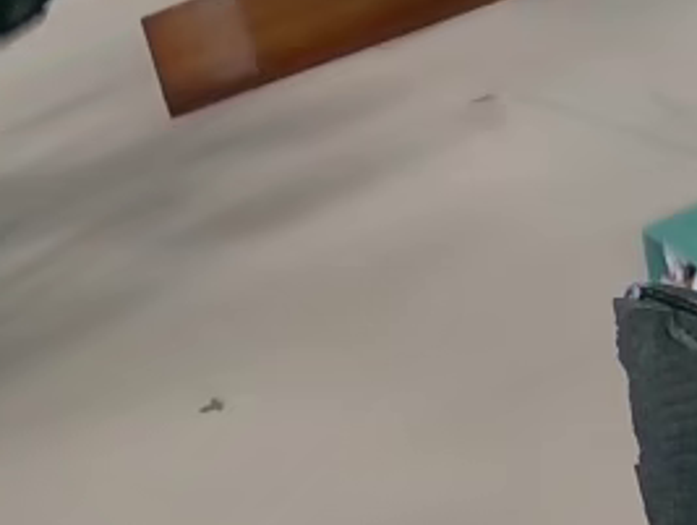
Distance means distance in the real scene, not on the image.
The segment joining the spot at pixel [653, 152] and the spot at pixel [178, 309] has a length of 7.5 inches.
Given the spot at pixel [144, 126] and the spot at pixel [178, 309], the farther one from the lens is the spot at pixel [144, 126].
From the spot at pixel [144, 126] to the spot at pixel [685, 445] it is 19.4 inches.
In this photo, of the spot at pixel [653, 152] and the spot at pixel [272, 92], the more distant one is the spot at pixel [272, 92].
